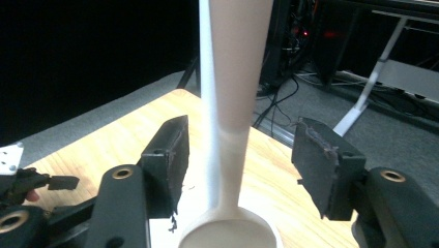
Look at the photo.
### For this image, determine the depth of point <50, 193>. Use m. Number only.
0.41

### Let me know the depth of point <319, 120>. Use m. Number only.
1.52

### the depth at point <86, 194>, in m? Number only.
0.40

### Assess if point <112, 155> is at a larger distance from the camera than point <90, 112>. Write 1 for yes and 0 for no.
0

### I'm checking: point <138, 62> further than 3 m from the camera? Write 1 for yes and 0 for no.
0

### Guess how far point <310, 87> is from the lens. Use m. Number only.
1.84

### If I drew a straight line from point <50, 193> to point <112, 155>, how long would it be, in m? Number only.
0.12

